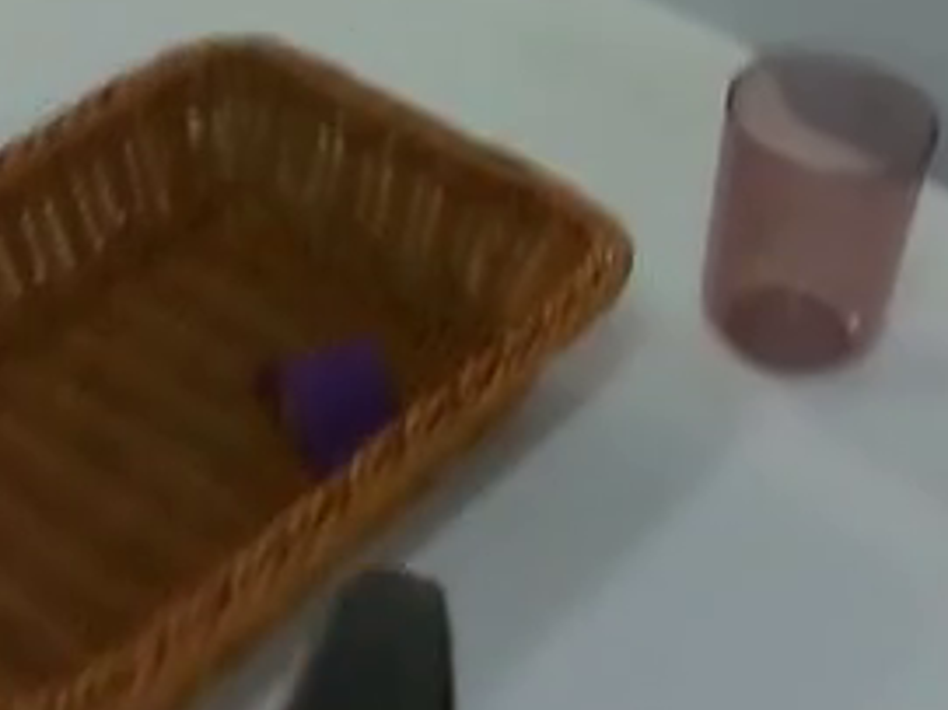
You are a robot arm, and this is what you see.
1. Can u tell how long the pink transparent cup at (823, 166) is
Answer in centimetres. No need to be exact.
Estimated 11 cm.
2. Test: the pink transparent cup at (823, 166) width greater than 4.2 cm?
yes
